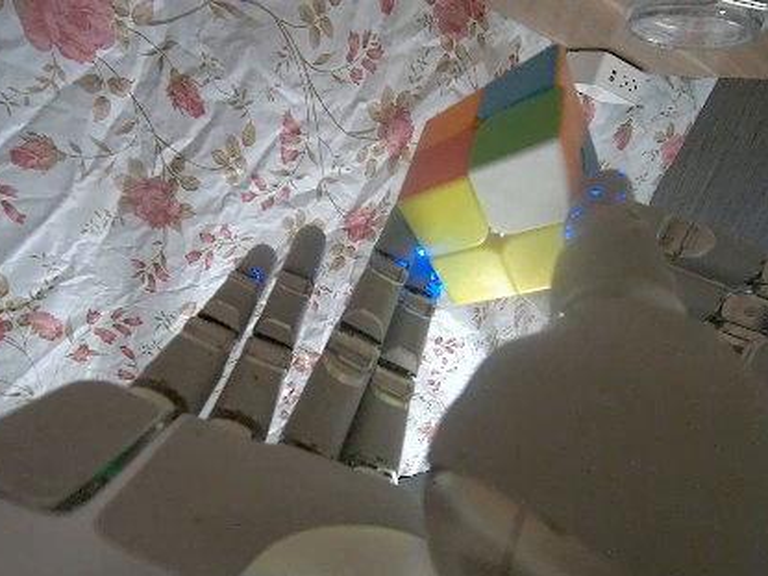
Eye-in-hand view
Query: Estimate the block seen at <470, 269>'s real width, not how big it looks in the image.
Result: 20 millimetres.
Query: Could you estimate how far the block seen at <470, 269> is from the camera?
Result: 140 millimetres.
